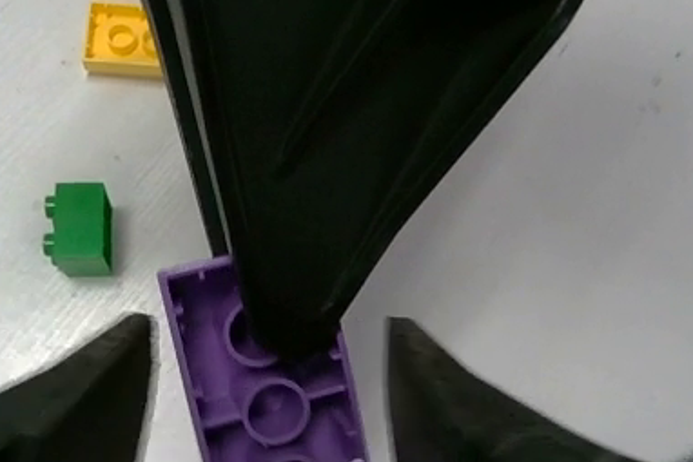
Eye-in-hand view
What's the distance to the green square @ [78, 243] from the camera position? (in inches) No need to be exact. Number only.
11
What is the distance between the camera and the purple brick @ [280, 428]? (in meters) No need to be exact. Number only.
0.14
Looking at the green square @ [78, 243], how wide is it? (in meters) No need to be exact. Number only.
0.02
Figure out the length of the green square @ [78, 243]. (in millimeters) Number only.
38
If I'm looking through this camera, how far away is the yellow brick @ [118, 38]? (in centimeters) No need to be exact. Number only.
33
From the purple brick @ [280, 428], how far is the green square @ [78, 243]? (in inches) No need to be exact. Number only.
7
